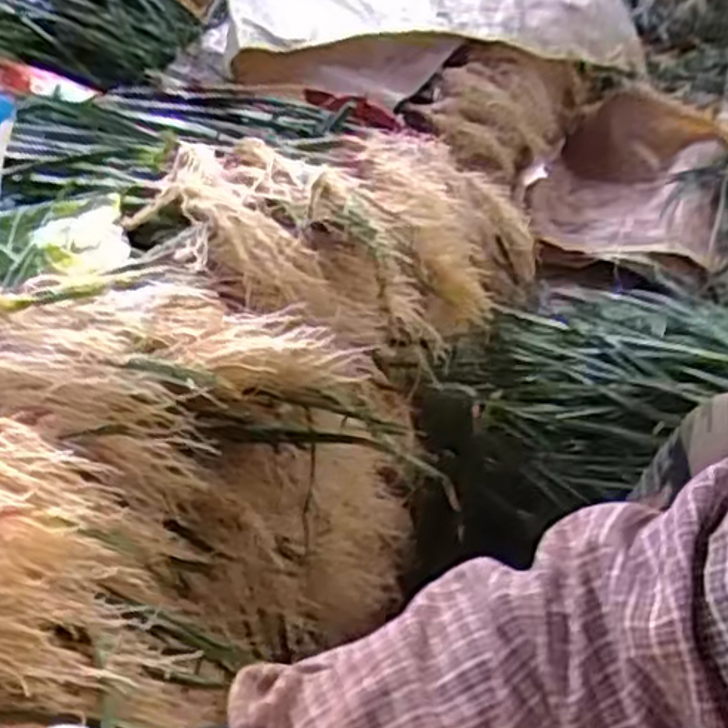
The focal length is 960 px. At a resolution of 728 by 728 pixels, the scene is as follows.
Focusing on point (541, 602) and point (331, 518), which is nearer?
point (541, 602)

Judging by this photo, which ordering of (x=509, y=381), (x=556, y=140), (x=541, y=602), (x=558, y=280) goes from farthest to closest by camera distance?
(x=556, y=140)
(x=558, y=280)
(x=509, y=381)
(x=541, y=602)

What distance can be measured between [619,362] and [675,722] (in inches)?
29.02

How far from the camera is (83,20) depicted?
1.787 m

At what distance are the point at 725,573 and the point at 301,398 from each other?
390 millimetres

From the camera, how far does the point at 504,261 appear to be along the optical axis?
1379mm

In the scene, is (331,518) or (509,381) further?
(509,381)

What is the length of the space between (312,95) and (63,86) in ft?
1.660

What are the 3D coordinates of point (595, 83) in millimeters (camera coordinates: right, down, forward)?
(423, -513, 1761)

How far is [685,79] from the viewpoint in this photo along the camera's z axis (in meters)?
1.988

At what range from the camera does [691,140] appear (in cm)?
172.5

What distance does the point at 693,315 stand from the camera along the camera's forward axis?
1172 millimetres

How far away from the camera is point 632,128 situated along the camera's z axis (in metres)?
1.731

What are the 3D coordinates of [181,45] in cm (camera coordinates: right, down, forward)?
(-34.4, -60.2, 178.6)

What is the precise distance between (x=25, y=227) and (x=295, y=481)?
0.286 metres

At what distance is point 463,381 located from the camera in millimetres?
1080

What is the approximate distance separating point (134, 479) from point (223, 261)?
0.609 ft

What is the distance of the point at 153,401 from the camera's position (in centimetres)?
60.2

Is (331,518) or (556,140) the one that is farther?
(556,140)

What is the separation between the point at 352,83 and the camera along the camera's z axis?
1546 mm

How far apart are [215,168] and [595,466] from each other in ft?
1.659

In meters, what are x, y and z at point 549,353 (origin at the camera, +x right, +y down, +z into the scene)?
(0.215, -0.012, 1.120)

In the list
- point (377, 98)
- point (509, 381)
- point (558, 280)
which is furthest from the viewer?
point (377, 98)
